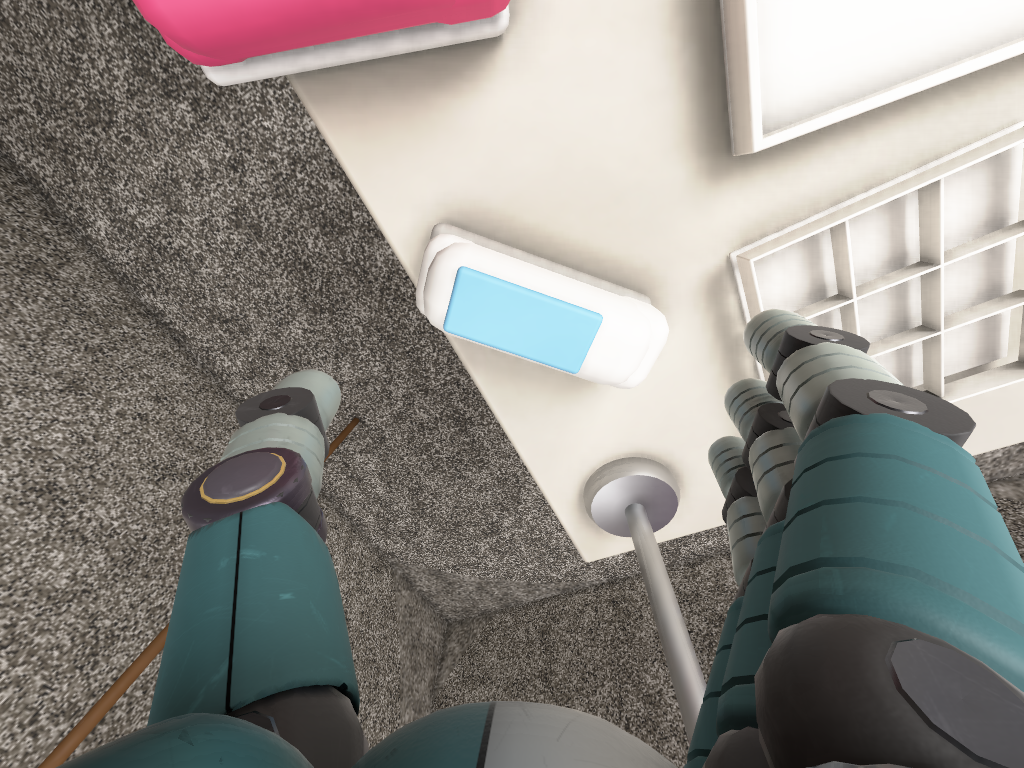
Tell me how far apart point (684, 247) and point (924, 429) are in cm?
31.8

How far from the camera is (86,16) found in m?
0.865

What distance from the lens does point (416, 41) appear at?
0.285m

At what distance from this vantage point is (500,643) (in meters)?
1.691

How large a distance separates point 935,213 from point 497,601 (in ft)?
6.431

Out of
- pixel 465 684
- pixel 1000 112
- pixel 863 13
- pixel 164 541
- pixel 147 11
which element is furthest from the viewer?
pixel 465 684

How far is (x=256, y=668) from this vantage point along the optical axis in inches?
2.86

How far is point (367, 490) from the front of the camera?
4.961 feet

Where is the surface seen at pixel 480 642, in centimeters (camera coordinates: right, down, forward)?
(-14.7, 120.5, 174.1)

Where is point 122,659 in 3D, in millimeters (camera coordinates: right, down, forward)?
(-887, 627, 850)

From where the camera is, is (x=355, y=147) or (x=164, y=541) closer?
(x=355, y=147)

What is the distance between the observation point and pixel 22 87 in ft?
3.070

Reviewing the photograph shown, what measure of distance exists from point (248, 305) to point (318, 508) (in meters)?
1.314

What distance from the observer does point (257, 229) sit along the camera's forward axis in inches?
41.91

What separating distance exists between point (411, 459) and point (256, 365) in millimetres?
619

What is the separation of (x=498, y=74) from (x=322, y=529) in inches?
14.00

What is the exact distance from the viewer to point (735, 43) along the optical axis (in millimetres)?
274

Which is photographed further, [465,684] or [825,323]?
[465,684]

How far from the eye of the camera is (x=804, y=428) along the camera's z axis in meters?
0.115

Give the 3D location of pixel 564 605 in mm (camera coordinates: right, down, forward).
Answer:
(239, 1007, 1698)

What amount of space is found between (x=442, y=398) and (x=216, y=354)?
771mm

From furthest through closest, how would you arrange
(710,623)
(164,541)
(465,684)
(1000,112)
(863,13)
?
(465,684), (710,623), (164,541), (1000,112), (863,13)

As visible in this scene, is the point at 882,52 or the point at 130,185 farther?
the point at 130,185
